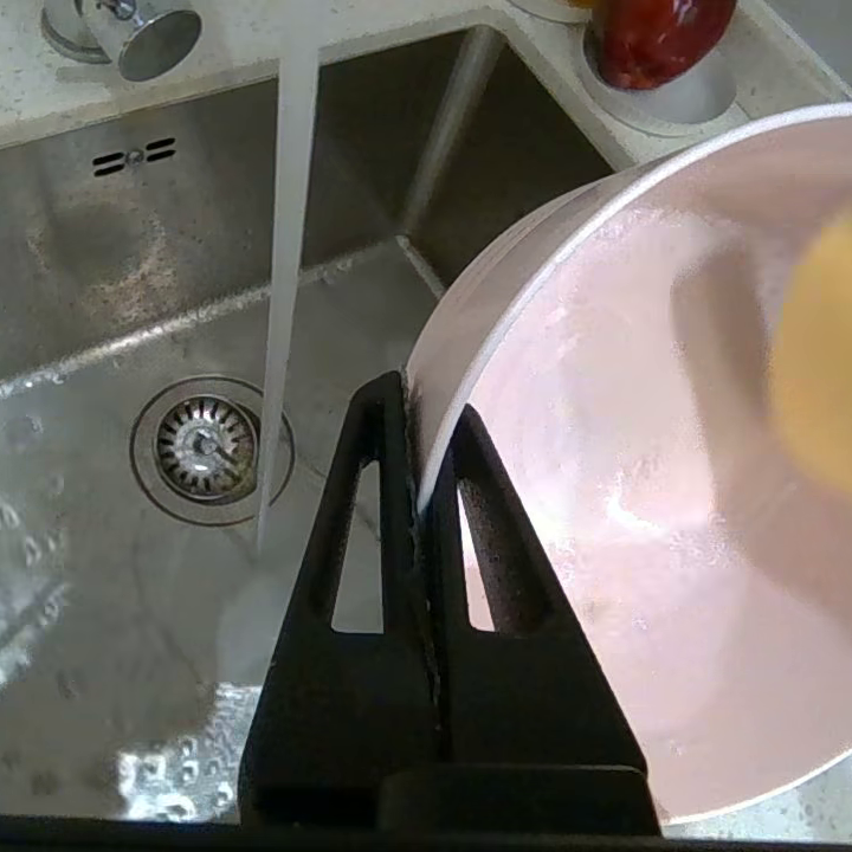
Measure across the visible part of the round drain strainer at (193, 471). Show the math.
True size ≈ 11.1 cm
Endpoints: (192, 522), (197, 377)
Size in pixels = √((197 − 192)² + (522 − 377)²) = 145 px
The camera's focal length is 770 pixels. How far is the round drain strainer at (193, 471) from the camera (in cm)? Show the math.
Distance = focal length × true size / size in pixels = 770 × 11.1 / 145 = 58.9 cm
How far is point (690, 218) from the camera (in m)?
0.159
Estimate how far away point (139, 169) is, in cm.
44.7
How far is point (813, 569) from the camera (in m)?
0.169
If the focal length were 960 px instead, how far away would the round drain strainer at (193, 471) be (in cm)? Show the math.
Distance = focal length × true size / size in pixels = 960 × 11.1 / 145 = 73.5 cm
